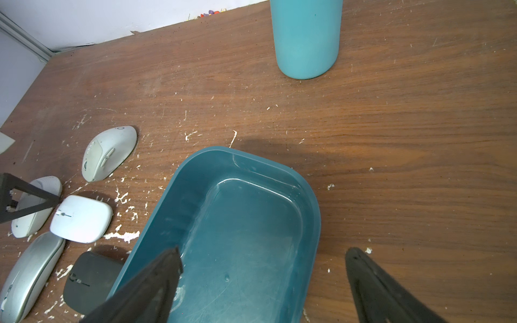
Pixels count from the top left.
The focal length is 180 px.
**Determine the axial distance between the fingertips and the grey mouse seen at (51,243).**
About 122 mm.

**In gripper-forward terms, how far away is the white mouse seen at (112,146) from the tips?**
Roughly 211 mm ahead of the tips.

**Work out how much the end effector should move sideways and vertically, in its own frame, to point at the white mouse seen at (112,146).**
The gripper should go 247 mm left and 31 mm down.

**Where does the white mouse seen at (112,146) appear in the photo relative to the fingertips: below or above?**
The white mouse seen at (112,146) appears above the fingertips in the photo.

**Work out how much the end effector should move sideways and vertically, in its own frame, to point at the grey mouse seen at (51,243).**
To center the grey mouse seen at (51,243) on the tool axis, the gripper moves 311 mm left and 140 mm down.

